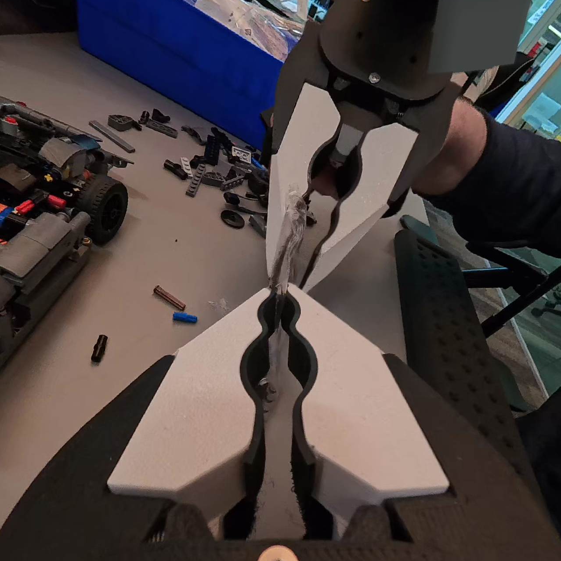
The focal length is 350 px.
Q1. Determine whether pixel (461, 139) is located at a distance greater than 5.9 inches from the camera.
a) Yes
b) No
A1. a

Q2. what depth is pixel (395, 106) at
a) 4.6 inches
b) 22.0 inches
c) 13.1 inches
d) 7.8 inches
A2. d

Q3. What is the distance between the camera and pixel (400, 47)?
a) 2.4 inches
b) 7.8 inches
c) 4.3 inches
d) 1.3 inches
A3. b

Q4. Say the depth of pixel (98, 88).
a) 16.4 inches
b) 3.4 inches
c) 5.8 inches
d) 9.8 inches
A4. a

